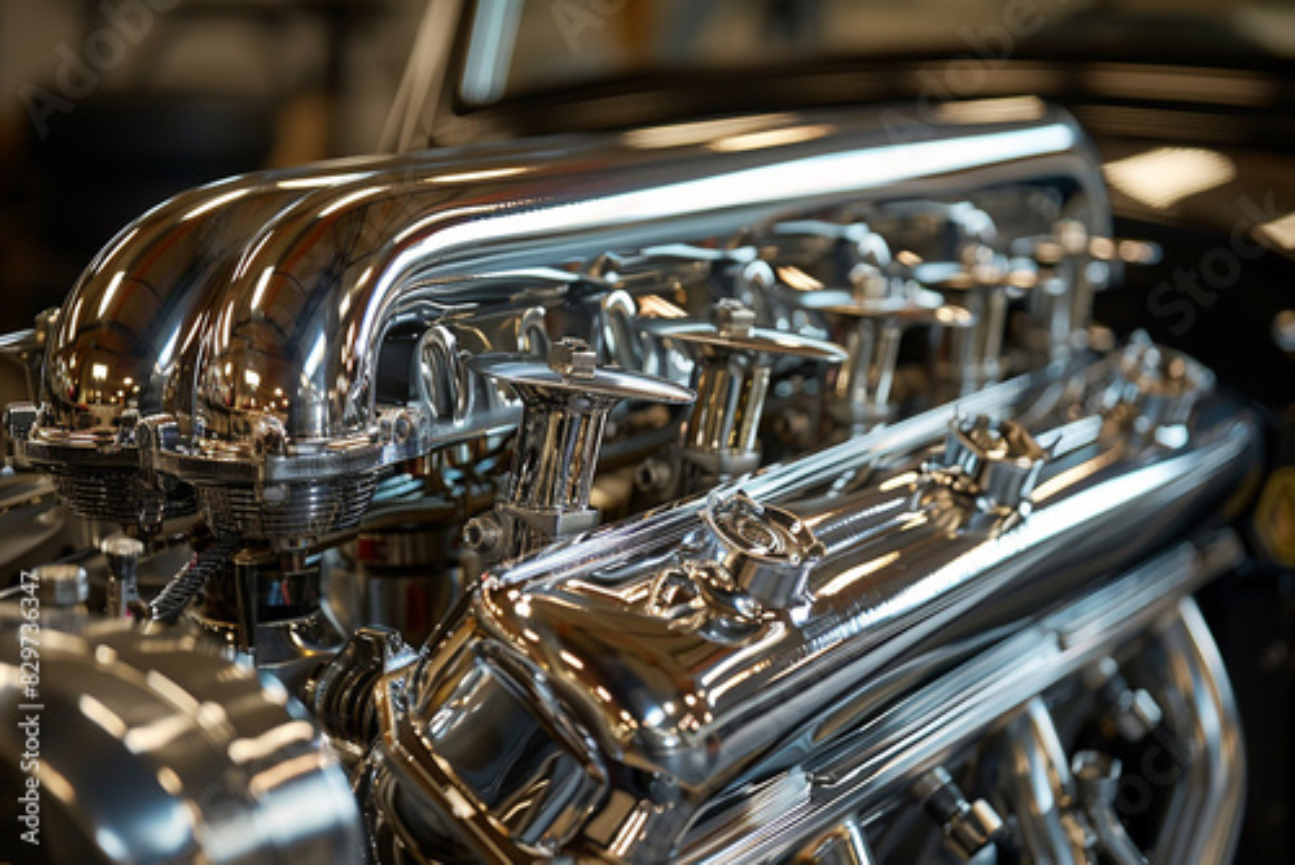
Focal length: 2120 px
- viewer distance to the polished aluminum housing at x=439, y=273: 90 centimetres
